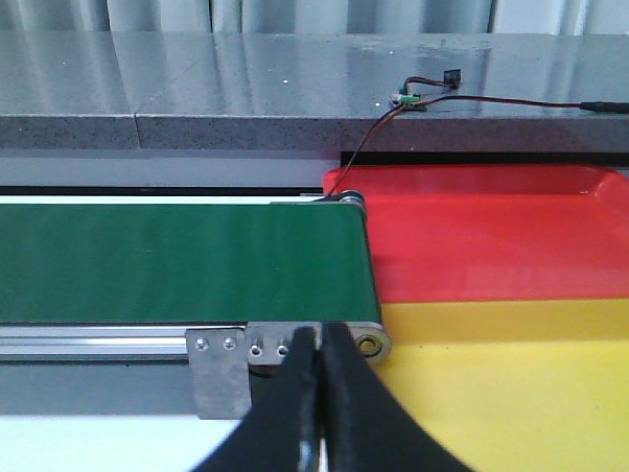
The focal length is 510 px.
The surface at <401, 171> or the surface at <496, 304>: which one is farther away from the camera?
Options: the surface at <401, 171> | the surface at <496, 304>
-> the surface at <401, 171>
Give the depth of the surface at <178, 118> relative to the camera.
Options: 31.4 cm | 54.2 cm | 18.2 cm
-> 54.2 cm
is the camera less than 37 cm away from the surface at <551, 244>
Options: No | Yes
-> No
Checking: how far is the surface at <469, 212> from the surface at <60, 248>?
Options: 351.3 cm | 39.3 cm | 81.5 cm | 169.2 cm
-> 39.3 cm
